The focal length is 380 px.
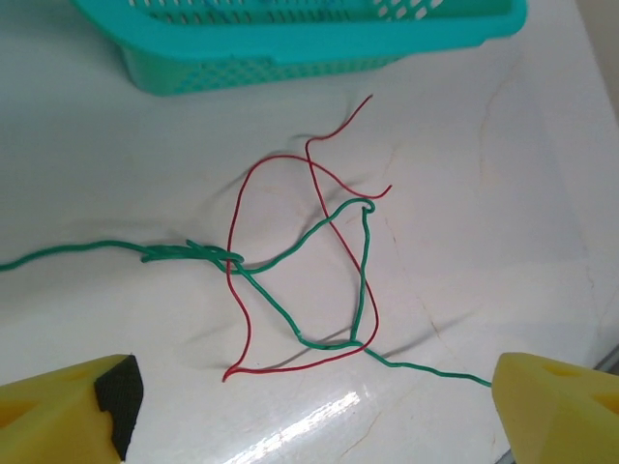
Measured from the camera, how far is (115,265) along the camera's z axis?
0.647ft

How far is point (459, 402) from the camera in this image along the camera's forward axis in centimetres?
29.2

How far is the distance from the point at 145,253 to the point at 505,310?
11.73 inches

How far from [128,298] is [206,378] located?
0.199 feet

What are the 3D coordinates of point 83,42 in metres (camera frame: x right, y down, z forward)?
(-0.125, -0.105, 0.208)

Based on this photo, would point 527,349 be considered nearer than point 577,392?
No

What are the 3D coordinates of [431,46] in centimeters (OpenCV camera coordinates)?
(6.1, -9.3, 18.9)

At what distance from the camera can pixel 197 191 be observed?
0.224 metres

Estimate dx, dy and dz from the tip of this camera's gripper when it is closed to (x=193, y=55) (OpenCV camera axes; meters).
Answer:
(-0.041, -0.094, 0.034)

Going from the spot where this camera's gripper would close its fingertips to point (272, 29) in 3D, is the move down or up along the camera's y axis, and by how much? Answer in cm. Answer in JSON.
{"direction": "up", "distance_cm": 11.1}

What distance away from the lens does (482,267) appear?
1.083 ft

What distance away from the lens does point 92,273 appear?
0.192 meters

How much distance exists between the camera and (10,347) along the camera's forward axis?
0.171 meters

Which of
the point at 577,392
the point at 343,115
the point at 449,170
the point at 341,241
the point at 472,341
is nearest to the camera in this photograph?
the point at 577,392

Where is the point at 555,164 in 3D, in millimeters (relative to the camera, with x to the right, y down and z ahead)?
(271, -74, 416)

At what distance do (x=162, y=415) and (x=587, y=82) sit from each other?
1.966ft

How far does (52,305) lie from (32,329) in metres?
0.013

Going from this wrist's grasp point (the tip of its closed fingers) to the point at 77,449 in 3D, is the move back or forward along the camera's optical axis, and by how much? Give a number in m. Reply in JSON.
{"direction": "back", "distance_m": 0.022}

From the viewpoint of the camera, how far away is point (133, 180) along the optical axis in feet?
0.685

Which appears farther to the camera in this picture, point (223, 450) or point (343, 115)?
point (343, 115)

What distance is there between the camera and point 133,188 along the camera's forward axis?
0.208 m

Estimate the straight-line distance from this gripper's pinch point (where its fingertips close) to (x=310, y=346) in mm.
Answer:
150

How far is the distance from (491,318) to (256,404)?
21.6 centimetres

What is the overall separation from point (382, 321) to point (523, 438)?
0.189 m

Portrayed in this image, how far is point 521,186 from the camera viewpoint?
0.379m

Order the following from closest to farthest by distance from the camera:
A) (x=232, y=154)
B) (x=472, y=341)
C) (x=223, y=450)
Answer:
1. (x=223, y=450)
2. (x=232, y=154)
3. (x=472, y=341)
